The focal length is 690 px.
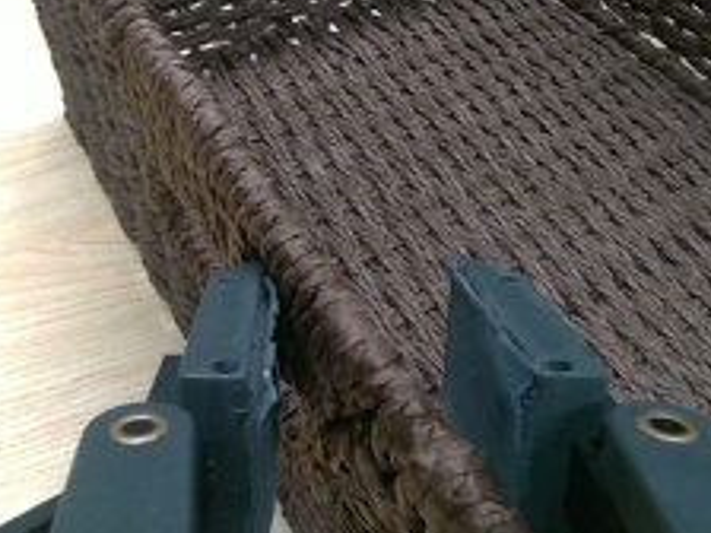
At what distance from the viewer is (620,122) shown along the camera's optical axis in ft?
0.97

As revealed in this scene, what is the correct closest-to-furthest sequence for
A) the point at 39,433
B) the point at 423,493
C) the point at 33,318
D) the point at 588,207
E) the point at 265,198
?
the point at 423,493
the point at 265,198
the point at 39,433
the point at 33,318
the point at 588,207

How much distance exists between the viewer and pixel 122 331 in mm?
220

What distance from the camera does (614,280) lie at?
0.24 meters

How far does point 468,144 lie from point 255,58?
3.96 inches

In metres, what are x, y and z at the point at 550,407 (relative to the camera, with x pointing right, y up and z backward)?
(0.021, -0.015, -0.077)

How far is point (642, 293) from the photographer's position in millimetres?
241

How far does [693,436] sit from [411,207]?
0.19 metres

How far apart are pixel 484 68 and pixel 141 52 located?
0.674 feet

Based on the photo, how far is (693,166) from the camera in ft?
0.93

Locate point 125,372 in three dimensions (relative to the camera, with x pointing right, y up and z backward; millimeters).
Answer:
(-72, -33, -210)

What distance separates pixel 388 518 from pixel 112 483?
4.1 centimetres

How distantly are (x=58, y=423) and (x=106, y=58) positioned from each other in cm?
10.6

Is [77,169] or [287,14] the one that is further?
[287,14]

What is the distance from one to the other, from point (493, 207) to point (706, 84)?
0.396 ft

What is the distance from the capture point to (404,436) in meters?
0.08

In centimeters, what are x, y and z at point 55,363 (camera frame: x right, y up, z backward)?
(-9.5, -3.1, -21.0)

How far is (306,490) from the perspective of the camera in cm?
14.6

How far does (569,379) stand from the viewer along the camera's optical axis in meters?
0.08

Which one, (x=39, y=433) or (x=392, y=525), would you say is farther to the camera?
(x=39, y=433)

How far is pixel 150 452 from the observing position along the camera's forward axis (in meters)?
0.07

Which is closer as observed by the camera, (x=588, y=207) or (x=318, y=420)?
(x=318, y=420)

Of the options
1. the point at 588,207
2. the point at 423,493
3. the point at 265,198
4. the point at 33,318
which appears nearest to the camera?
the point at 423,493
